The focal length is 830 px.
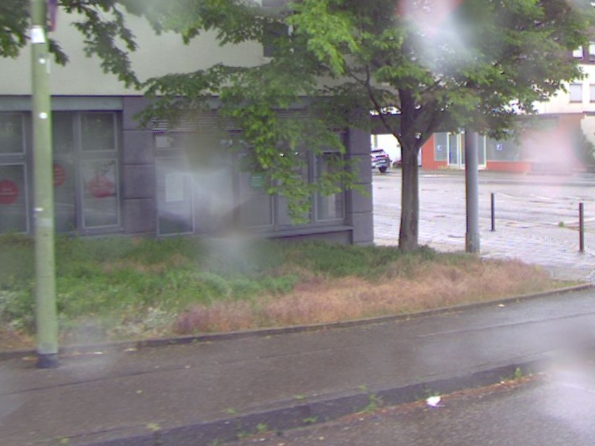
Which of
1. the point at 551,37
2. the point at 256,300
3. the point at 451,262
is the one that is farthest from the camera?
the point at 551,37

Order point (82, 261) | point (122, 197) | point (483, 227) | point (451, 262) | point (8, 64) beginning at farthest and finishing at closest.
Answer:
point (483, 227), point (122, 197), point (8, 64), point (451, 262), point (82, 261)

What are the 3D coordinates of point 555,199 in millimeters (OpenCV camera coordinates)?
(9159, -812, 28982)

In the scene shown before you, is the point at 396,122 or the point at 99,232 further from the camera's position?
the point at 99,232

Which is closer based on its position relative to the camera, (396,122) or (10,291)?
(10,291)

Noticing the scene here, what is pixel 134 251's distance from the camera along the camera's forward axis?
1048 centimetres

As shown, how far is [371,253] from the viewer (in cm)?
1139

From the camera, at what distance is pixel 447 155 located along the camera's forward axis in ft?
184

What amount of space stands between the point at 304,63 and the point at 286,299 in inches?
117

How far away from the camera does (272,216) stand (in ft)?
45.9

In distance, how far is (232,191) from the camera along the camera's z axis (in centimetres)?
1368

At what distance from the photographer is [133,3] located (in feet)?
29.0

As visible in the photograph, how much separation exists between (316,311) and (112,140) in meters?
5.94

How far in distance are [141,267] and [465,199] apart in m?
8.87

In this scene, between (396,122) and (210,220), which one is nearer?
(396,122)

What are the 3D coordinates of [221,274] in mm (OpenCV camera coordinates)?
(-771, 508, 8569)

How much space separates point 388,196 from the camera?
1136 centimetres

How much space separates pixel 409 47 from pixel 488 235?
1012 cm

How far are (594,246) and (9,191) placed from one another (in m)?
10.6

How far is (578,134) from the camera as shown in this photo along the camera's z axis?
4454 centimetres

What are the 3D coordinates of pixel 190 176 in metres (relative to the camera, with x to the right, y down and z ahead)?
(-1.70, -0.72, 13.27)

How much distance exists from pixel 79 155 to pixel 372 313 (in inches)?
249

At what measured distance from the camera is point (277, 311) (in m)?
7.47
